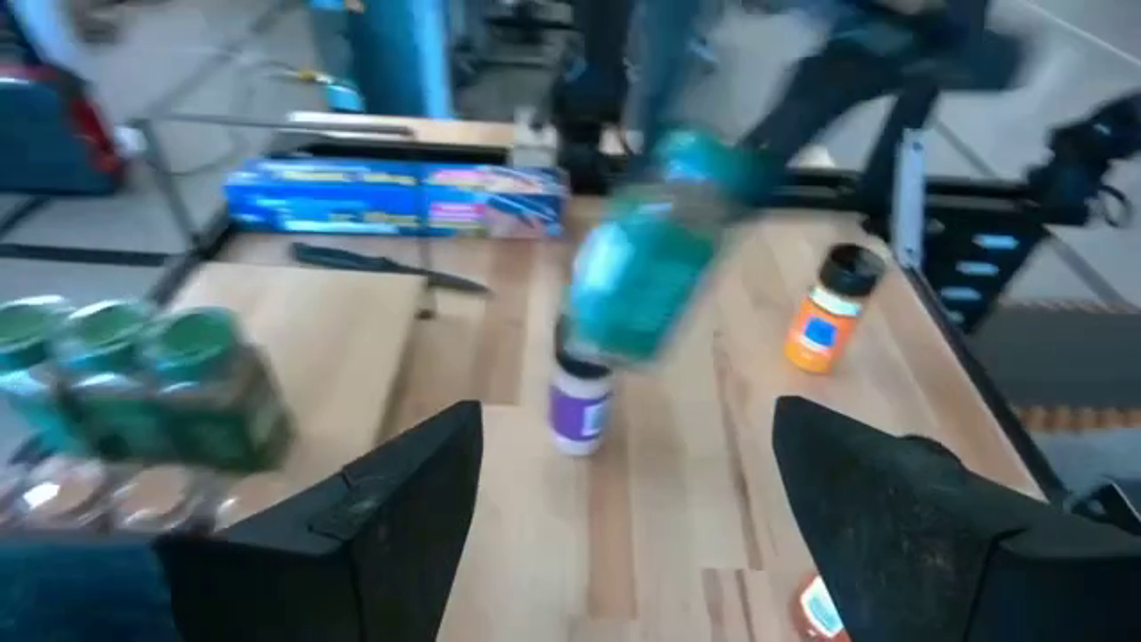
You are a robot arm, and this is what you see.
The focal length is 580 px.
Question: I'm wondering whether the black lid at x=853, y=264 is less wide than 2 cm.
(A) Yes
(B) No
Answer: B

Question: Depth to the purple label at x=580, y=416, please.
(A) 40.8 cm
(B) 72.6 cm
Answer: A

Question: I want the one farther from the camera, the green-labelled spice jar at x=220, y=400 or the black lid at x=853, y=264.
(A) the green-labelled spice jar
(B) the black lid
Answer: B

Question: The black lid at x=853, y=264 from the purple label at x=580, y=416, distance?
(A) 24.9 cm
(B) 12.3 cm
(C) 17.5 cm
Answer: A

